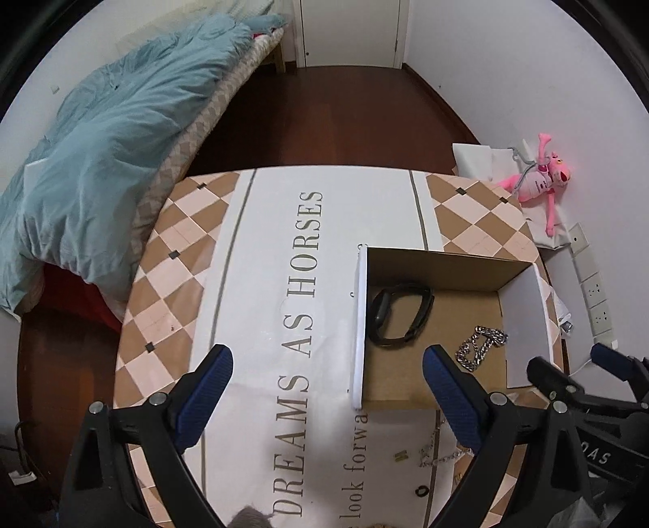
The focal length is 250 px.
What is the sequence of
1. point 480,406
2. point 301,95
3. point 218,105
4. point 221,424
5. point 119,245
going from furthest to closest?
point 301,95 → point 218,105 → point 119,245 → point 221,424 → point 480,406

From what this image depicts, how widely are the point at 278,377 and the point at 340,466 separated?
102 mm

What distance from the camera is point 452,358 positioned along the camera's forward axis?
214mm

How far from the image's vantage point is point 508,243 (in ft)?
0.890

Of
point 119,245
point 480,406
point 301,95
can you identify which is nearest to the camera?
point 480,406

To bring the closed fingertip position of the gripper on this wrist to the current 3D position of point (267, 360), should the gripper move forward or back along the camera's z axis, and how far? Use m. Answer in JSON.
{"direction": "forward", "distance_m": 0.090}

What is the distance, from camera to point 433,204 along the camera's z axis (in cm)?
29.7

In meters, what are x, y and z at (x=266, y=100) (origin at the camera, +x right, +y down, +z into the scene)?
(-0.394, -1.143, 1.285)

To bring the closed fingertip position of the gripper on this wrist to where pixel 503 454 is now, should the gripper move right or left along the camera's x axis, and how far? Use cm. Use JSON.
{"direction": "right", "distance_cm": 4.6}

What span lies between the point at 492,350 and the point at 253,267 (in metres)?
0.275

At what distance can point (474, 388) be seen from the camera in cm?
7.2

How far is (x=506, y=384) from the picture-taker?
0.646 ft

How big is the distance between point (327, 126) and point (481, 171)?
2.588 feet

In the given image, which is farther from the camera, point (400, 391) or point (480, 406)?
point (400, 391)

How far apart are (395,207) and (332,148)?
875 mm

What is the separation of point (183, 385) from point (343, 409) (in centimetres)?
16.4

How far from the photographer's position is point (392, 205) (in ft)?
0.971

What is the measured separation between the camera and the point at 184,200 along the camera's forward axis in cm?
31.2

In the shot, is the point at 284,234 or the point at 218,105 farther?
the point at 218,105

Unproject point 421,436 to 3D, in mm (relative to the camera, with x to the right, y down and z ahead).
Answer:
(88, 148, 185)

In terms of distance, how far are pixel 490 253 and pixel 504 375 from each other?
0.150 metres

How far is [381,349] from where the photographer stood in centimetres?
22.2

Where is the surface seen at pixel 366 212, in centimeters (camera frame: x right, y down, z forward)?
(4.8, -7.8, 29.2)

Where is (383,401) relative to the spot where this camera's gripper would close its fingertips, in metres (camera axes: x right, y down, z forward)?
(0.051, 0.077, 0.068)

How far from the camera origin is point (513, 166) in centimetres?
66.3

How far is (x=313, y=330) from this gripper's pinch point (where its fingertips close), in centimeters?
10.4
